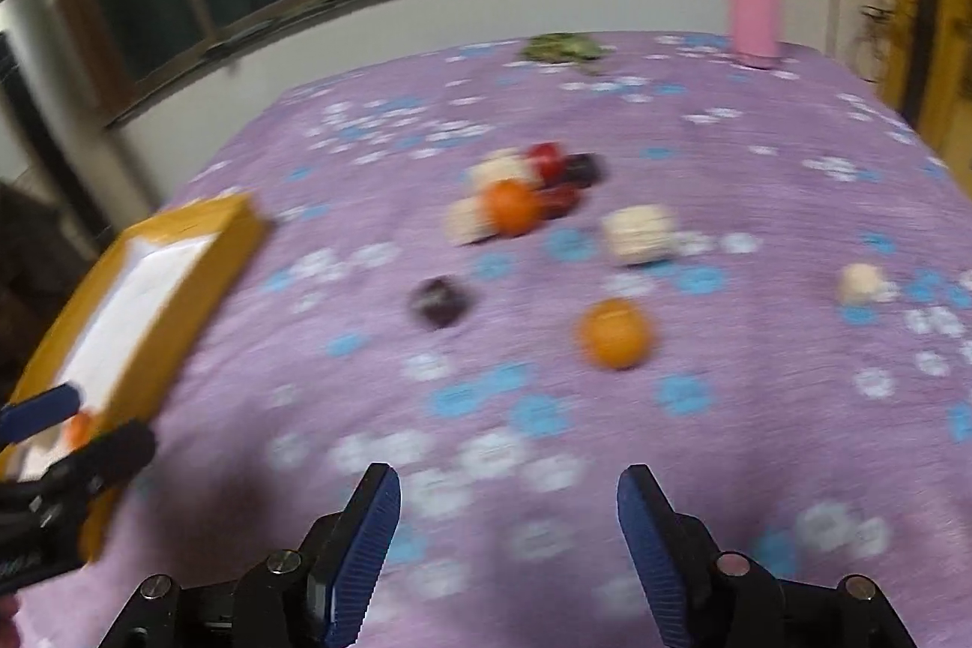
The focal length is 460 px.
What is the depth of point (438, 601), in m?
0.15
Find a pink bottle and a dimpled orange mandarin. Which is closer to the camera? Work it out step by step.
Pink bottle: at (759, 0), depth ≈ 34.3 cm
Dimpled orange mandarin: at (613, 331), depth ≈ 19.0 cm
Depths: 19.0 < 34.3
Closer: dimpled orange mandarin
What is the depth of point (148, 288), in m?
0.35
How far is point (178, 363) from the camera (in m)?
0.26
